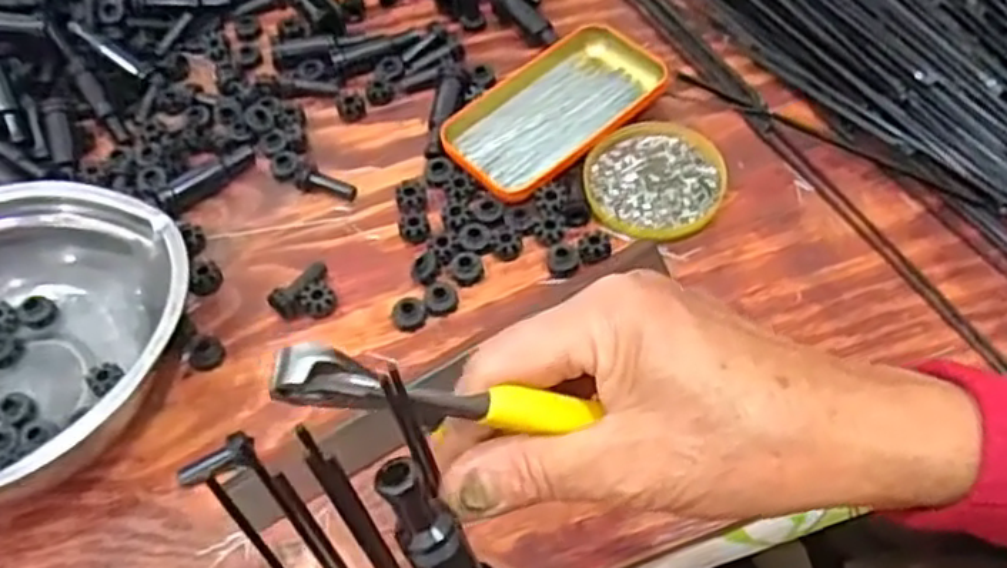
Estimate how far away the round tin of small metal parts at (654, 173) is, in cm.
55.0
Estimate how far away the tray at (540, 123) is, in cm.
58.0
